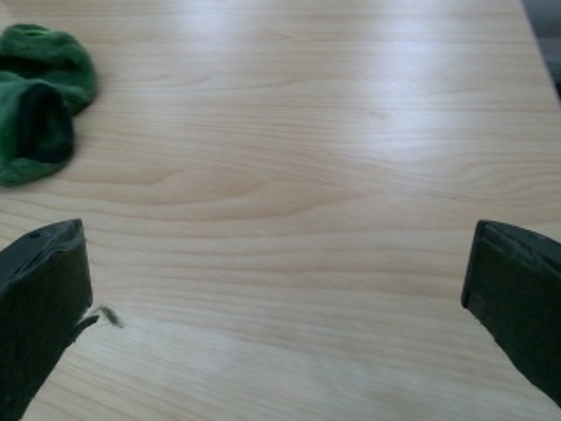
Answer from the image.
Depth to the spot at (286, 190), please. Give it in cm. roughly 19.7 centimeters
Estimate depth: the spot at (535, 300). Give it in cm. roughly 7.3 centimeters
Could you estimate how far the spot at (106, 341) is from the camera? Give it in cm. roughly 14.9 centimeters
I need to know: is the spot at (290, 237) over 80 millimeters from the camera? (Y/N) Y
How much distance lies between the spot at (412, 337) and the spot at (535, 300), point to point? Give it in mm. roughly 79 millimeters
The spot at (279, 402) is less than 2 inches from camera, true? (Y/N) N
